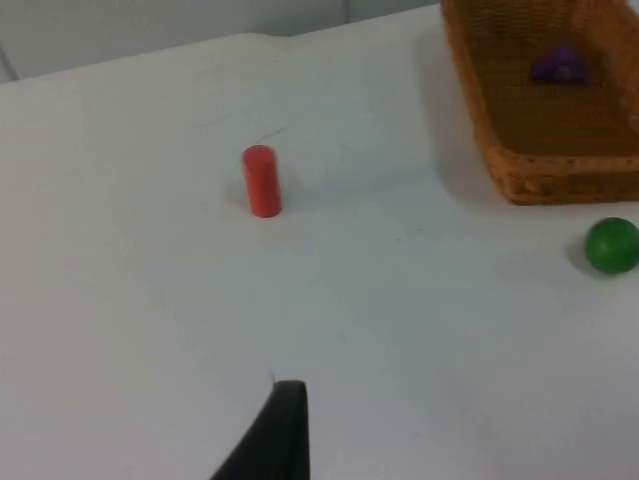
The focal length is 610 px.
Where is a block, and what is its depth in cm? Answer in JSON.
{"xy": [560, 66], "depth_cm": 64.7}
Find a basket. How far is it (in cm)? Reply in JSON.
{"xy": [560, 181], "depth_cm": 51.1}
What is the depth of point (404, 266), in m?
0.508
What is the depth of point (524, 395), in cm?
43.1
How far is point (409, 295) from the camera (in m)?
0.489
